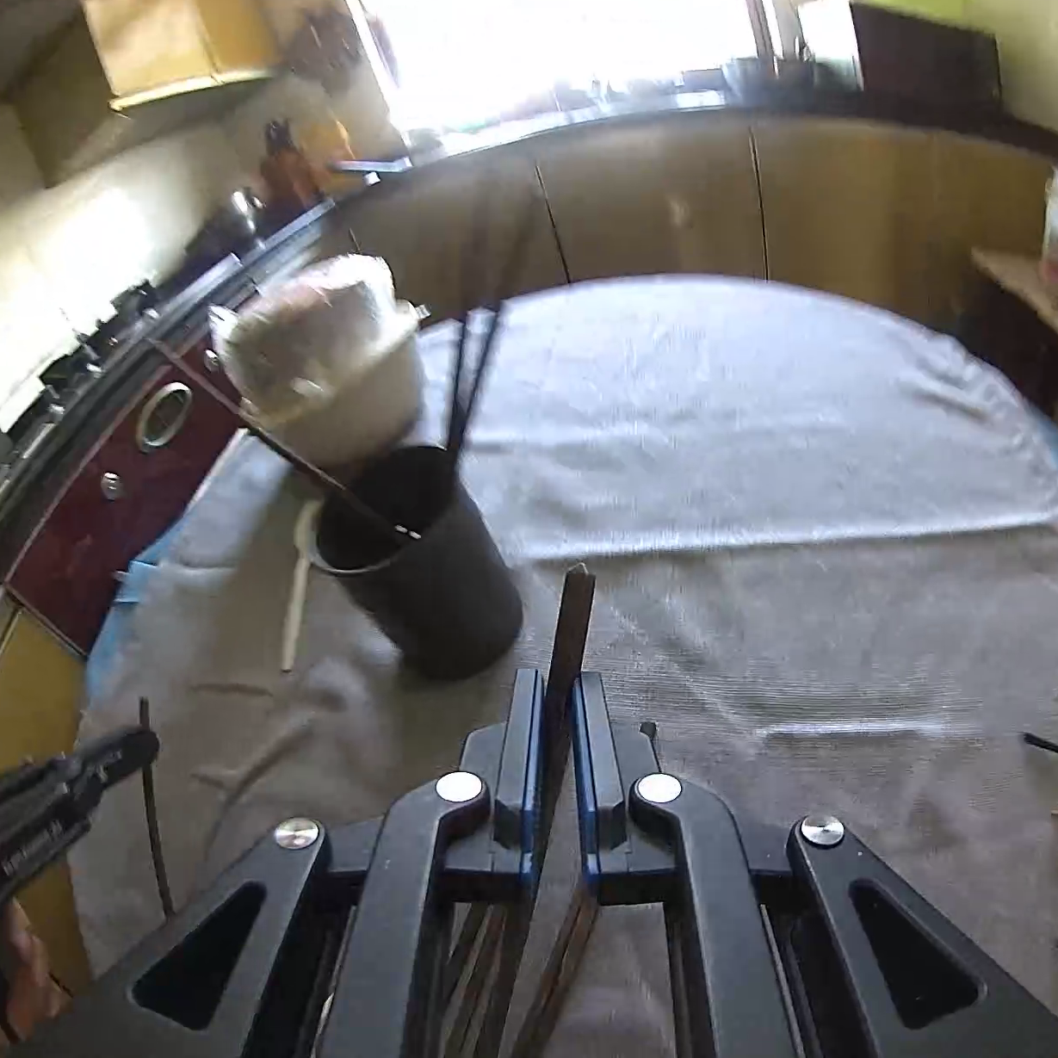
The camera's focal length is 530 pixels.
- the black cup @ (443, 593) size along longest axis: 11.9 cm.
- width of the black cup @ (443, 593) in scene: 6.9 cm.
